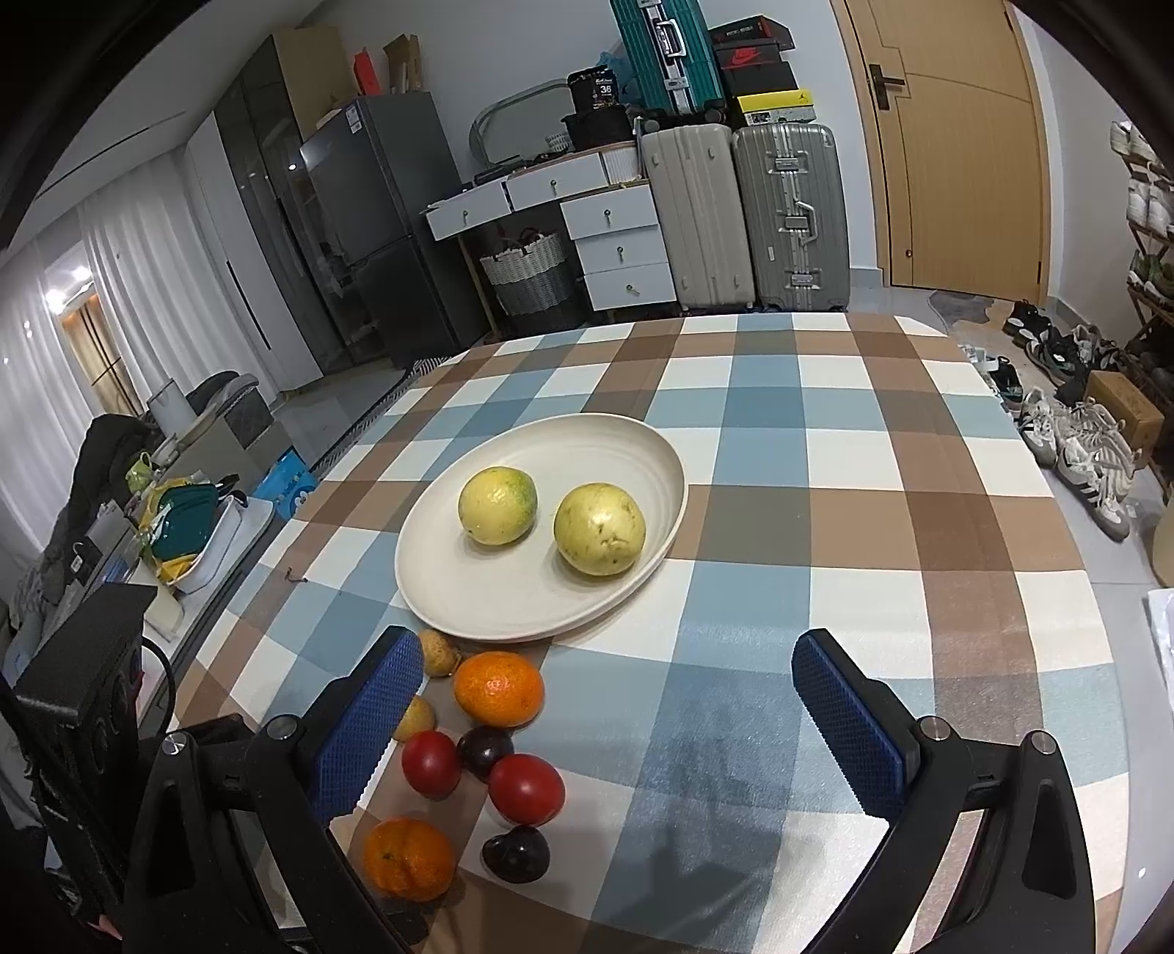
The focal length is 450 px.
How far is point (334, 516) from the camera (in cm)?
39.6
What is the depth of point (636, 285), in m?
1.73
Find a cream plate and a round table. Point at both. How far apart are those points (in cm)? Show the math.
Cream plate: pixel (456, 595), depth ~ 26.9 cm
Round table: pixel (843, 439), depth ~ 29.5 cm
Offset in the image plane ~ 28.7 cm
Depth offset = 29.5 - 26.9 = 2.6 cm
Total distance = sqrt(offset in the image plane**2 + depth offset**2) = sqrt(28.7**2 + 2.6**2) = 28.8 cm
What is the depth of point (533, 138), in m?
1.78
